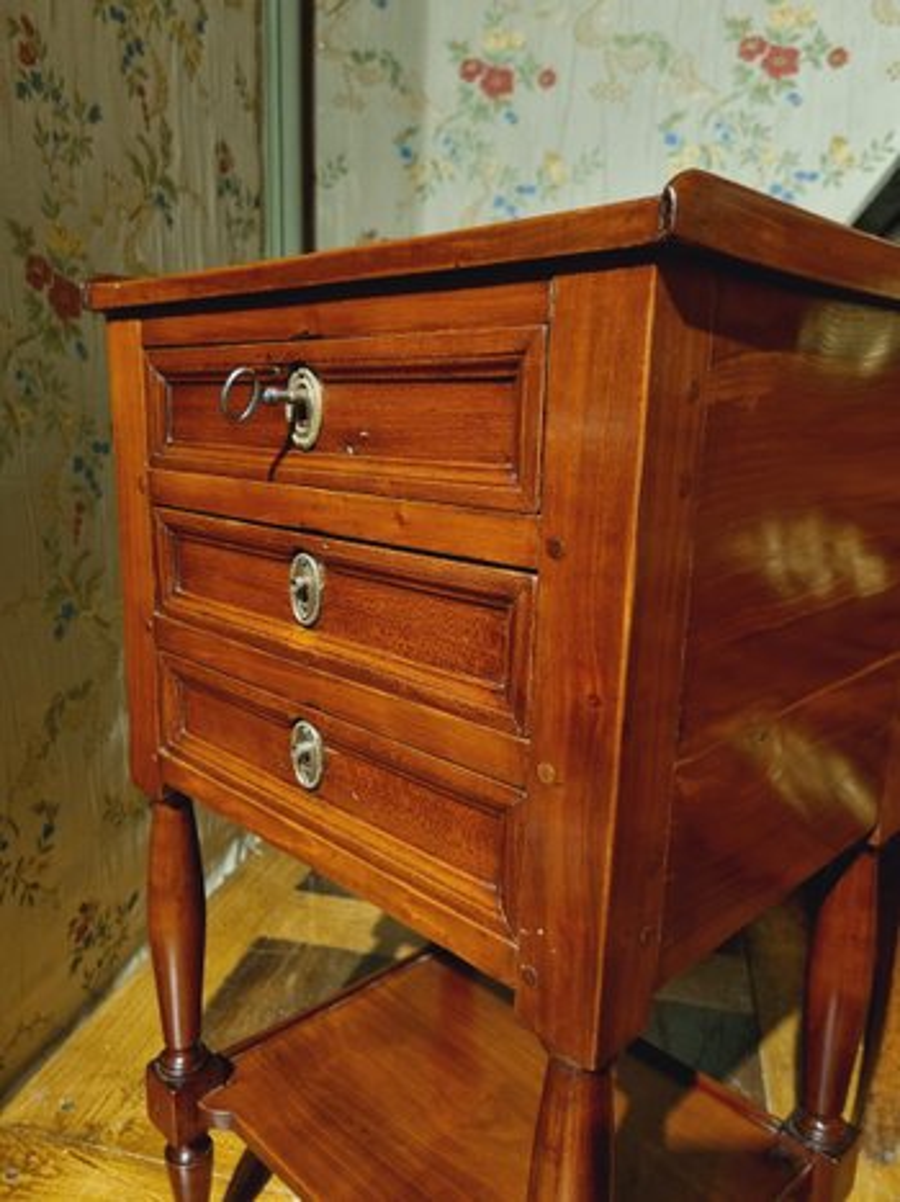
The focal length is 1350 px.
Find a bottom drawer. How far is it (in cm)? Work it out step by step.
Location: (351, 786)
Opposite edges: (163, 691), (507, 866)
Size in the image = sqrt((507 - 163)**2 + (866 - 691)**2) = 386 px
Real size ~ 24.0 cm
Distance from the camera = focal length * real size / size in the image = 1350 * 24.0 / 386 = 83.9 cm
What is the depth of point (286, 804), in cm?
90.0
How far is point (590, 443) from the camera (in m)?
0.67
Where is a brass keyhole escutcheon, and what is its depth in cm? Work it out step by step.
Location: (307, 588)
Opposite edges: (304, 552), (307, 624)
Size in the image = sqrt((307 - 304)**2 + (624 - 552)**2) = 72 px
Real size ~ 4.5 cm
Distance from the camera = focal length * real size / size in the image = 1350 * 4.5 / 72 = 84.4 cm
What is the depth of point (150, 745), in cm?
101.4
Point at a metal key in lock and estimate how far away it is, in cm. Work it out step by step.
Location: (289, 397)
Opposite edges: (222, 387), (322, 413)
Size in the image = sqrt((322 - 222)**2 + (413 - 387)**2) = 103 px
Real size ~ 6.3 cm
Distance from the camera = focal length * real size / size in the image = 1350 * 6.3 / 103 = 82.6 cm
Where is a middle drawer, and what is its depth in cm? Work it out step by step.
Location: (358, 611)
Opposite edges: (158, 552), (528, 662)
Size in the image = sqrt((528 - 158)**2 + (662 - 552)**2) = 386 px
Real size ~ 23.2 cm
Distance from the camera = focal length * real size / size in the image = 1350 * 23.2 / 386 = 81.1 cm
